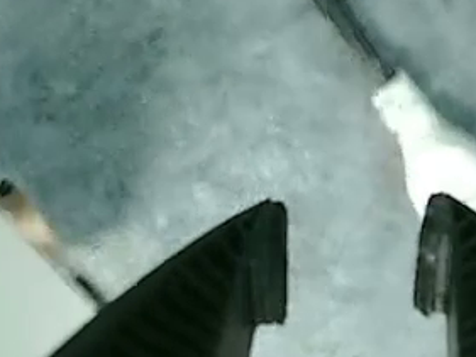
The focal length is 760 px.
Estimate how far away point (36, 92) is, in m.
0.19
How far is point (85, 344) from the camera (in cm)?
9.0
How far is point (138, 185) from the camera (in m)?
0.20
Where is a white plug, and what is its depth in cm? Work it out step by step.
Pixel: (442, 153)
Edges: (412, 202), (472, 138)
Apparent size = √((472 − 412)² + (202 − 138)²) = 88 px
Actual size ≈ 2.3 cm
Distance = focal length × actual size / apparent size = 760 × 2.3 / 88 = 19.9 cm
